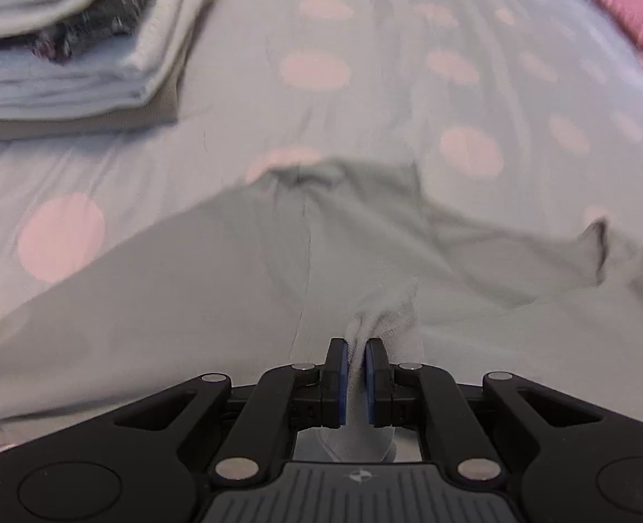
**Question:** Is it the surface at (566, 418) or the surface at (321, 337) that's farther from the camera?
A: the surface at (566, 418)
B: the surface at (321, 337)
**Answer:** B: the surface at (321, 337)

**Question:** The surface at (29, 272) is how far from the camera?
A: 0.120 meters
B: 0.233 meters
**Answer:** B: 0.233 meters

**Question:** Distance between the grey shirt at (191, 280) and the dotted bed cover at (412, 20) please
A: 0.454 meters
B: 0.321 meters
**Answer:** A: 0.454 meters

**Question:** Measure the straight-line distance from the surface at (420, 253) to the surface at (523, 106).
A: 0.138 meters
B: 0.289 meters
**Answer:** B: 0.289 meters

